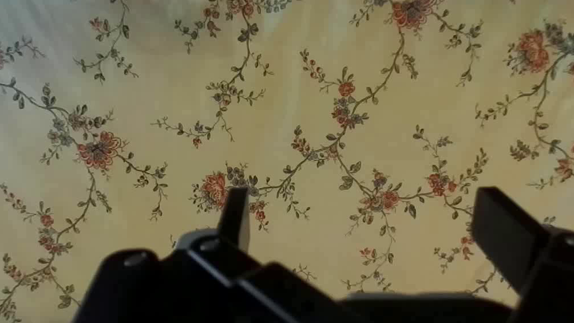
* **sensor-to-pixel (x=534, y=40) distance:** 40.0 centimetres.
* **pixel (x=57, y=216) depth estimate:** 46.1 centimetres.
* **closest between pixel (x=9, y=11) and pixel (x=515, y=281):** Pixel (x=515, y=281).
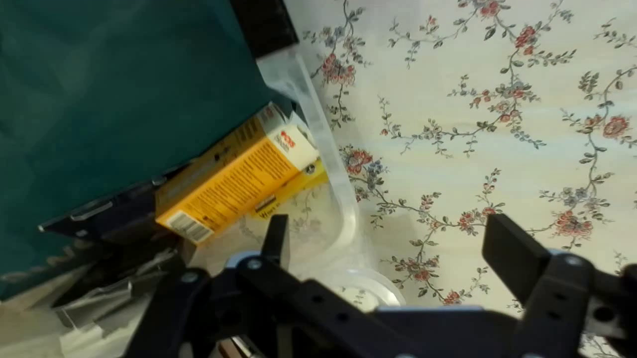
* **sensor-to-pixel (x=234, y=115) distance:** 29.5 centimetres.
* **pixel (x=379, y=215) depth estimate:** 46.4 centimetres.
* **closest between pixel (x=323, y=326) and pixel (x=493, y=45):** Pixel (x=323, y=326).
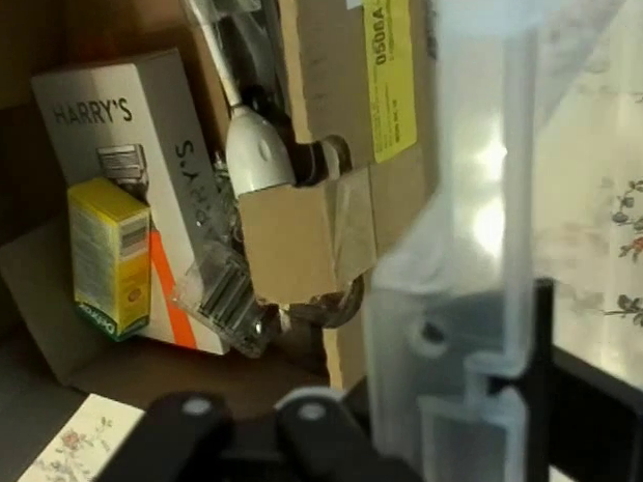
* **sensor-to-pixel (x=636, y=314) distance:** 39.1 centimetres.
* **pixel (x=136, y=108) depth estimate:** 40.3 centimetres.
* **closest between pixel (x=94, y=25) and pixel (x=173, y=475):** Pixel (x=173, y=475).
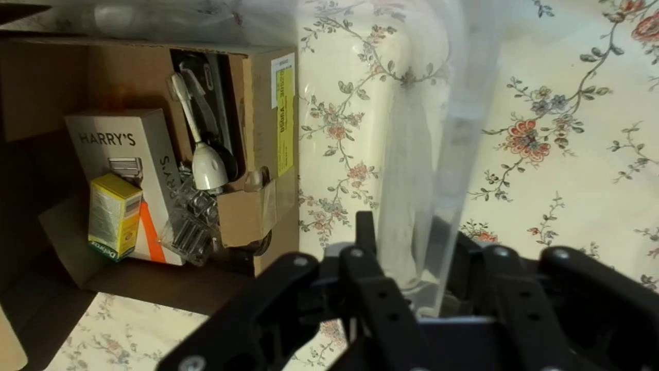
* **sensor-to-pixel (x=90, y=51) distance:** 38.3 centimetres.
* **pixel (x=399, y=100) depth estimate:** 36.4 centimetres.
* **closest between pixel (x=138, y=267) and pixel (x=333, y=73):** Pixel (x=333, y=73).
